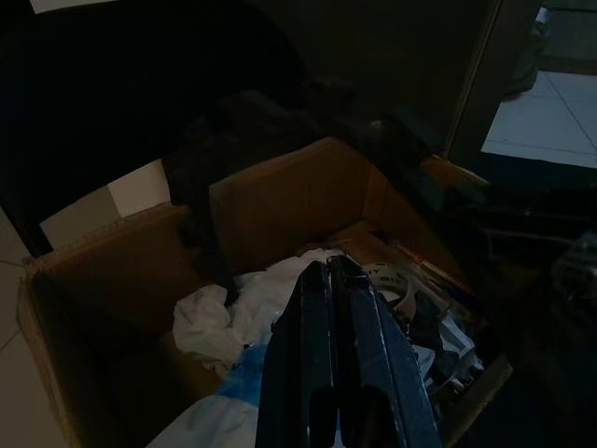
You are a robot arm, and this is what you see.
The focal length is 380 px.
Query: For this photo, is pixel column 396, row 404 or pixel column 123, row 250 closer to the camera?
Result: pixel column 396, row 404
Query: Which is closest to the camera between pixel column 363, row 191 and pixel column 256, row 321?
Result: pixel column 256, row 321
Query: Report the depth value at pixel column 392, row 291. (Unit: centimeters)
Result: 40cm
